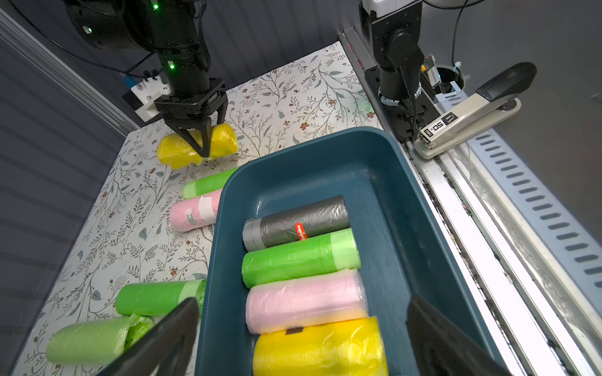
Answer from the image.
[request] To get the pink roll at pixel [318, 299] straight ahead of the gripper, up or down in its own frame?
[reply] Down.
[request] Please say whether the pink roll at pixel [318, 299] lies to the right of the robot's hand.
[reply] Yes.
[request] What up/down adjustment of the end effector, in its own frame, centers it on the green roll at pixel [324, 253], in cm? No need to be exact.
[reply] 9 centimeters down.
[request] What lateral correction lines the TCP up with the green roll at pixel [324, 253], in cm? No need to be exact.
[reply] 3 centimeters right.
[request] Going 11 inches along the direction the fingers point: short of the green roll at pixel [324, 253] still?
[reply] No.
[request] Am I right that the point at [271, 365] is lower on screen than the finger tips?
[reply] Yes.
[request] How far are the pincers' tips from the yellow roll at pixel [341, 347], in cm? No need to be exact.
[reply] 13 centimeters.
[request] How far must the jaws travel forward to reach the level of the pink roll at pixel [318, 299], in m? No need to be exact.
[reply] 0.08 meters.
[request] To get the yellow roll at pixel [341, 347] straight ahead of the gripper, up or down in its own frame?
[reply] Down.
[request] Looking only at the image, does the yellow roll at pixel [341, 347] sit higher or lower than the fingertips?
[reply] Lower.
